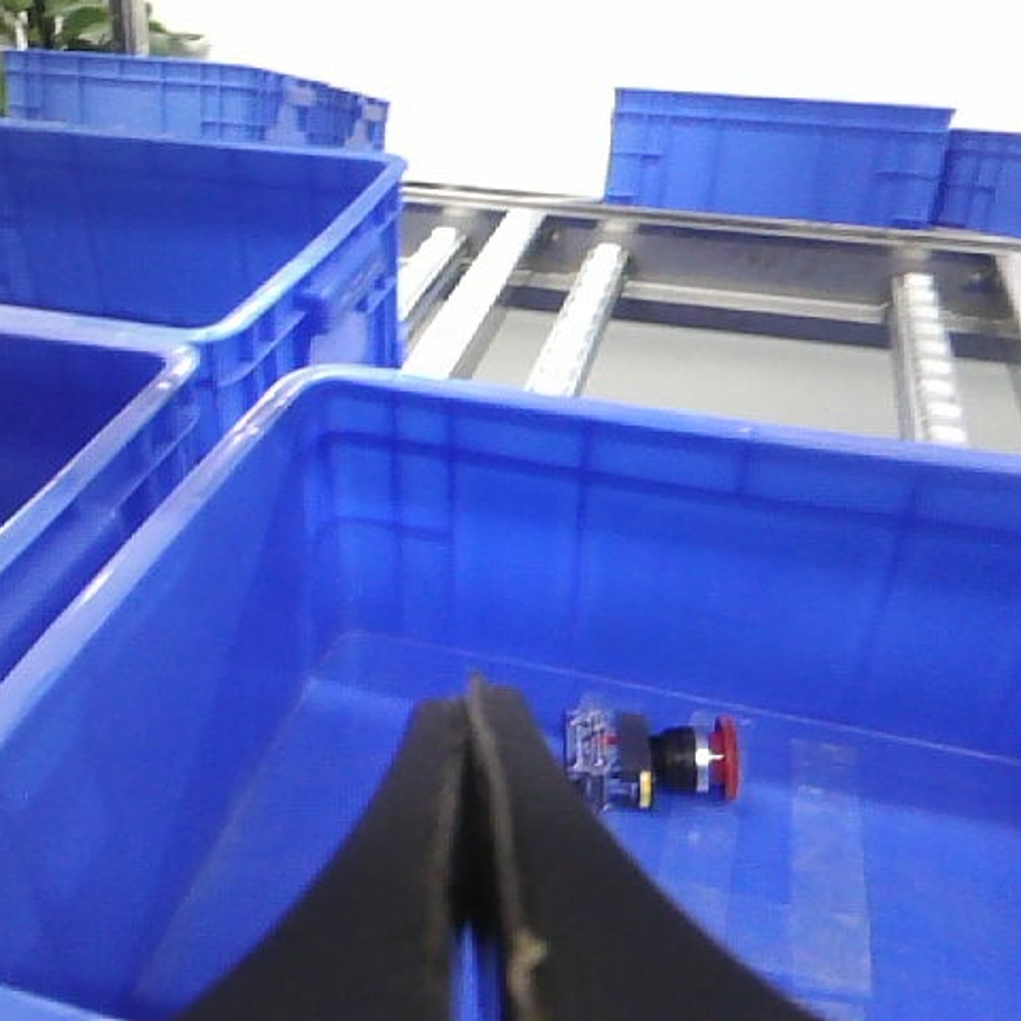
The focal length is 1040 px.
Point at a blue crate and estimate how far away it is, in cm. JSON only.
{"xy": [690, 149], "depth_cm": 142.5}
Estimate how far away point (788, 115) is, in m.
1.376
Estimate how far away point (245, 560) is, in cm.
45.4
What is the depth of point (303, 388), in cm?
48.9
